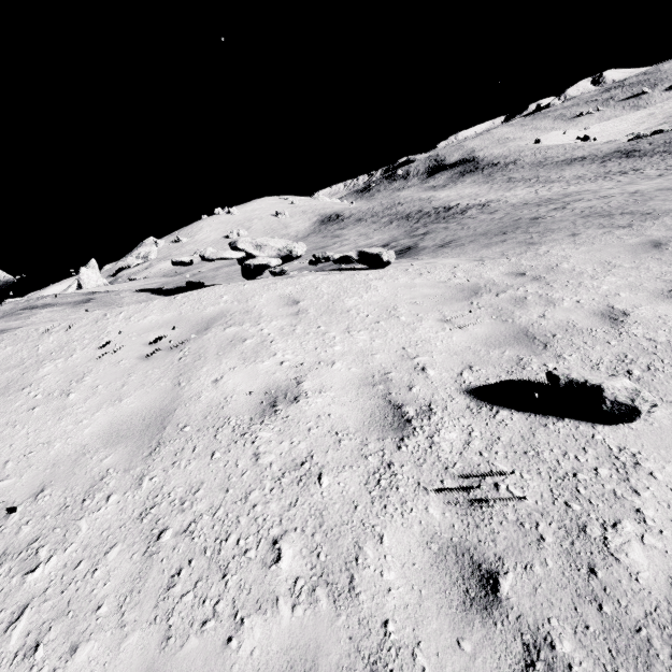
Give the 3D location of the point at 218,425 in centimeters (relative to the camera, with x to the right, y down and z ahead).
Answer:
(-105, 80, 310)

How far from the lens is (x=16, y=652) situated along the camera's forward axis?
76.9 inches

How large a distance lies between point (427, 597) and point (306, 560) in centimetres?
70

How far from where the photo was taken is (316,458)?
8.90 ft

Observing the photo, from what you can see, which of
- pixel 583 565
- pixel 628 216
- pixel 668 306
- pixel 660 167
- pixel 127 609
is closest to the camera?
pixel 583 565

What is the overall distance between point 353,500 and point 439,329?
2.84 metres

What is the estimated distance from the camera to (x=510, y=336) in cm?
437

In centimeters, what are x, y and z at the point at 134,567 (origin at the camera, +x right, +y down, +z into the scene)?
(-128, 147, 220)

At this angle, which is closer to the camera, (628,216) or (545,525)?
(545,525)

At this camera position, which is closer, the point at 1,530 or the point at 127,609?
the point at 127,609

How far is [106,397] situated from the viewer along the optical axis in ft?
12.7

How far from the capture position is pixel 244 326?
4653 millimetres

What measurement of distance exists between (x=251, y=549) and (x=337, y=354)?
7.50 feet

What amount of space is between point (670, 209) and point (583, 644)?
509 inches

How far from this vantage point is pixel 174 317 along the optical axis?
17.1 ft

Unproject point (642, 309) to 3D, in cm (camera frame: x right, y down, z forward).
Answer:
(386, -34, 433)

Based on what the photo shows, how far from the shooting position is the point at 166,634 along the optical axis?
186 centimetres

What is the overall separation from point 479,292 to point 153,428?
201 inches

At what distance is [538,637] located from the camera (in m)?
1.65

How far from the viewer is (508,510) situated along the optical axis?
7.40 feet

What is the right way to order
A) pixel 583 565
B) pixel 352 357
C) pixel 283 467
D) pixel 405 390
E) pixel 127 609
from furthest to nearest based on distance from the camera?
pixel 352 357
pixel 405 390
pixel 283 467
pixel 127 609
pixel 583 565

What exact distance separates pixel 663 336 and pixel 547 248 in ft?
15.3

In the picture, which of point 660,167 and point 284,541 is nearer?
point 284,541
